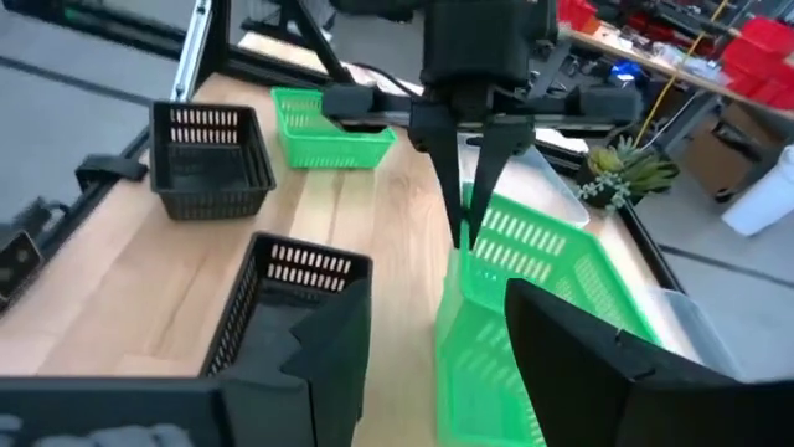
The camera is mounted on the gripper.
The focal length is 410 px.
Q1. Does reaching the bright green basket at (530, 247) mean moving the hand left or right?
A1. Right.

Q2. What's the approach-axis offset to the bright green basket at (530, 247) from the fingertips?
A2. Approximately 19.6 centimeters.

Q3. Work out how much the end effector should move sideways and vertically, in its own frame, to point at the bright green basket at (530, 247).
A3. 9.1 centimeters to the right; 7.2 centimeters down.

